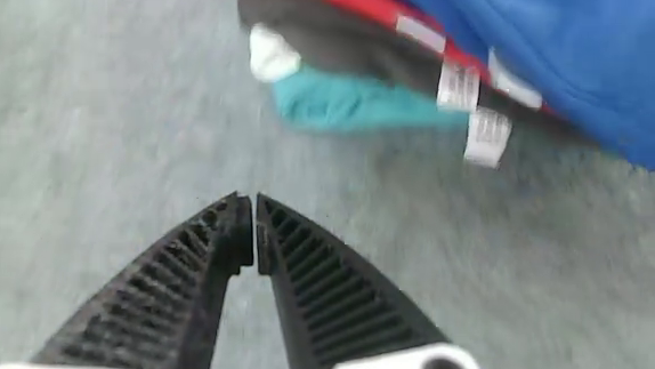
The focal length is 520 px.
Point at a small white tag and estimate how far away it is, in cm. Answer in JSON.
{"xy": [410, 26], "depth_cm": 15.2}
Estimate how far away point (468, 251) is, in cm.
19.9
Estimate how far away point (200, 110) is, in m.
0.21
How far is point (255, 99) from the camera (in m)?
0.21
